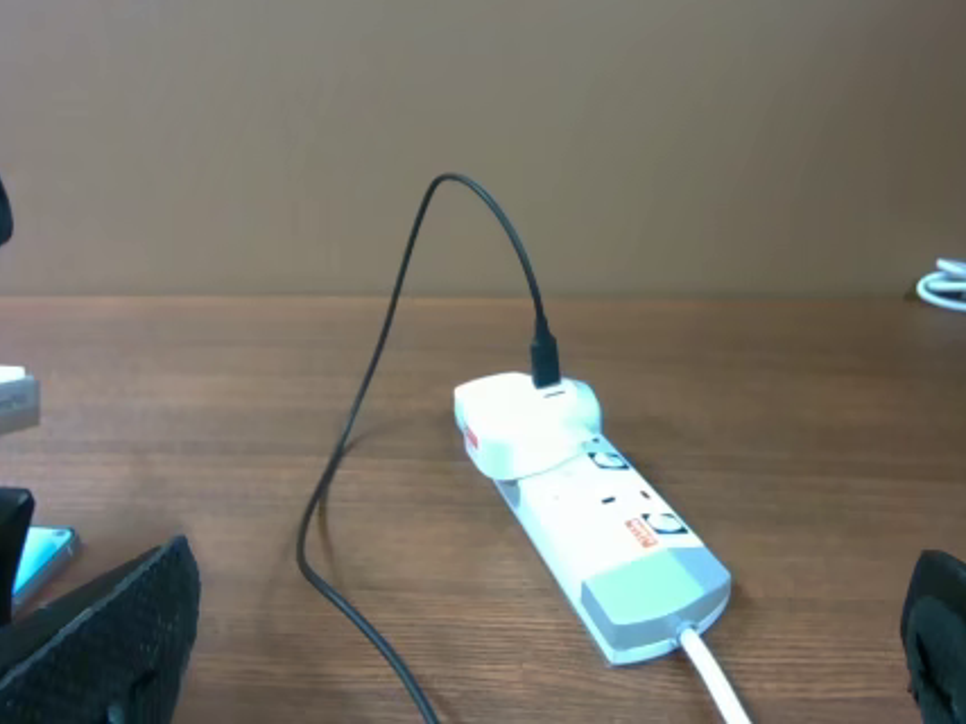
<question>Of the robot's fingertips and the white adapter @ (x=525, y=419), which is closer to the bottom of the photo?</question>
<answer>The robot's fingertips are closer to the bottom edge than the white adapter @ (x=525, y=419).</answer>
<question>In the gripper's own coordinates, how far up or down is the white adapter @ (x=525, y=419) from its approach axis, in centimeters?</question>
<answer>The TCP, moving up or down in the gripper frame to center on the white adapter @ (x=525, y=419), needs to go 13.1 centimeters down.</answer>
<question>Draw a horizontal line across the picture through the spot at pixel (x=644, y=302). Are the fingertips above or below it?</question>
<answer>The fingertips appear below the spot at pixel (x=644, y=302) in the picture.</answer>
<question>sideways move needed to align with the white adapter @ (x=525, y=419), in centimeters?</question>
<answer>1.5 centimeters to the left to line up with the white adapter @ (x=525, y=419).</answer>
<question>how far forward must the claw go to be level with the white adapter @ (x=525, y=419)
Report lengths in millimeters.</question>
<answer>Around 243 millimeters to go.</answer>
